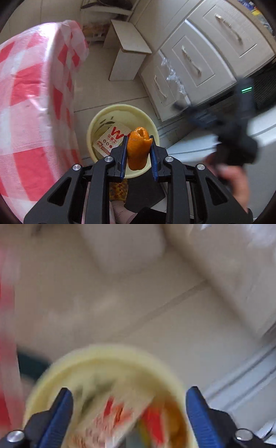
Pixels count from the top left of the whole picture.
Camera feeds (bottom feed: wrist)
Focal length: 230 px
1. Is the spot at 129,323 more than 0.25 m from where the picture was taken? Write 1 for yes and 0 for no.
1
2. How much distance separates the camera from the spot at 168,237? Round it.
The spot at 168,237 sits about 55 cm away.
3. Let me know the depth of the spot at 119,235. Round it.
It's 47 cm away.
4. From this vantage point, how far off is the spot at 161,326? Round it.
That's 54 cm.
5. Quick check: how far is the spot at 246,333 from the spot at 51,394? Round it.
That's roughly 44 cm.
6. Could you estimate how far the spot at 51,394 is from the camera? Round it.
The spot at 51,394 sits about 28 cm away.
